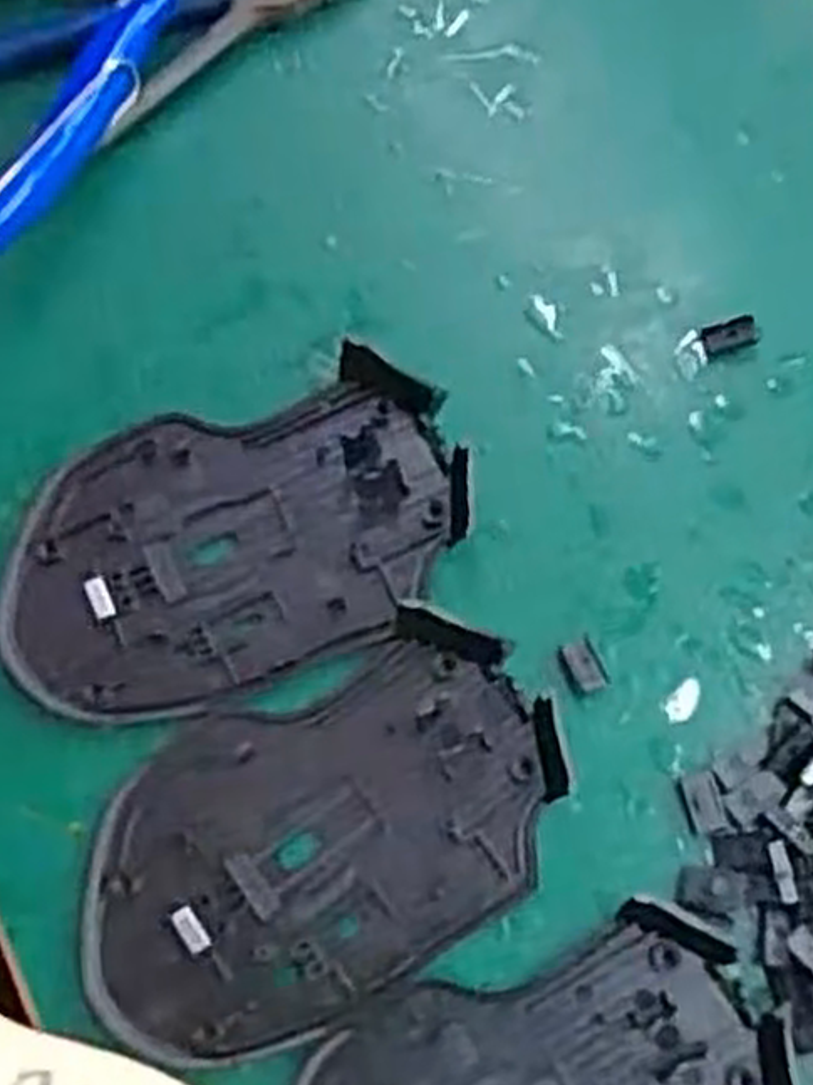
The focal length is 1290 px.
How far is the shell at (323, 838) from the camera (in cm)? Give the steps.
Endpoints: (88, 1000), (548, 697)
Actual span ≈ 12.5 cm
Apparent span = √((548 - 88)² + (1000 - 697)²) = 551 px
Distance from the camera = focal length · actual span / apparent span = 1290 · 12.5 / 551 = 29.3 cm
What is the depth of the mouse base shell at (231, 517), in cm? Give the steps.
Endpoints: (0, 640), (466, 446)
Actual span ≈ 12.4 cm
Apparent span = √((466 - 0)² + (640 - 446)²) = 505 px
Distance from the camera = focal length · actual span / apparent span = 1290 · 12.4 / 505 = 31.7 cm
